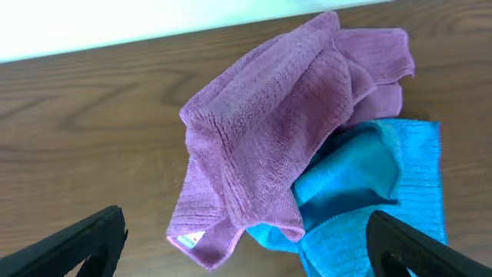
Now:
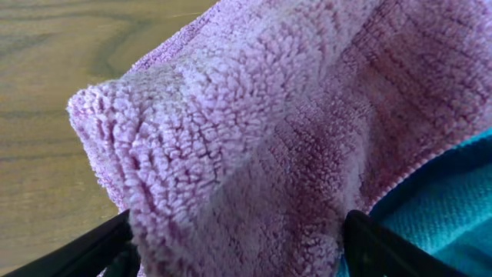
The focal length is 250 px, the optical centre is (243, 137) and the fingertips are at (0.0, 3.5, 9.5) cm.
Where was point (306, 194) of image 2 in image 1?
[277, 152]
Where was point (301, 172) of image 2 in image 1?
[275, 144]
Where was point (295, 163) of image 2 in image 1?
[272, 140]
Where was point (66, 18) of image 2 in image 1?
[147, 73]
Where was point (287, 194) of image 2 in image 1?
[269, 152]
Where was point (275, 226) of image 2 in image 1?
[263, 164]
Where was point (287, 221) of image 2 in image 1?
[268, 163]
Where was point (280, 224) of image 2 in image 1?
[265, 163]
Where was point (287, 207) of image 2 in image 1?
[268, 157]
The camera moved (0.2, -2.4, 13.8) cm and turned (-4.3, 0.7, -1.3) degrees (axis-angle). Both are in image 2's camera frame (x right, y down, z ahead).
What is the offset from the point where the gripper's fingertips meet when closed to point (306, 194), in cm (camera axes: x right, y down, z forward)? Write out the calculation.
Same point in image 1: (277, 152)
Lens distortion: small
With the camera's turn undone = (277, 152) rotated by (4.3, -0.7, 1.3) degrees = (274, 134)
Disparity in y = 134 - 194 = -60 px
Pixels from centre = 134 - 137 = -3 px
Depth = (focal length · move down - pixels from centre · move ahead) / disparity = (250 · (-2.4) - (-3) · 13.8) / (-60) = (-600 - (-41.4)) / (-60) = -558.6 / (-60) = 9.3 cm
Right of the camera = (x - centre x) · depth / focal length = (306 - 243) · 9.3 / 250 = 2.3 cm
Down from the camera = (y - centre y) · depth / focal length = (194 - 137) · 9.3 / 250 = 2.1 cm
From the fingertips = (right, down, depth) - fingertips = (2.3, 2.1, 9.3) - (0.0, 3.5, 9.5) = (2.3, -1.4, -0.2) cm
If I closed now, would that point be between the fingertips? maybe
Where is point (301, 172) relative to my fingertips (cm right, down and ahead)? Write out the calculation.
Same point in image 1: (275, 144)
Lens distortion: small
With the camera's turn undone = (275, 144) rotated by (4.3, -0.7, 1.3) degrees = (272, 126)
Disparity in y = 126 - 172 = -46 px
Pixels from centre = 126 - 137 = -11 px
Depth = (focal length · move down - pixels from centre · move ahead) / disparity = (250 · (-2.4) - (-11) · 13.8) / (-46) = (-600 - (-151.8)) / (-46) = -448.2 / (-46) = 9.7 cm
Right of the camera = (x - centre x) · depth / focal length = (301 - 243) · 9.7 / 250 = 2.3 cm
Down from the camera = (y - centre y) · depth / focal length = (172 - 137) · 9.7 / 250 = 1.4 cm
From the fingertips = (right, down, depth) - fingertips = (2.3, 1.4, 9.7) - (0.0, 3.5, 9.5) = (2.3, -2.1, 0.2) cm
If I closed now, would that point be between the fingertips? no
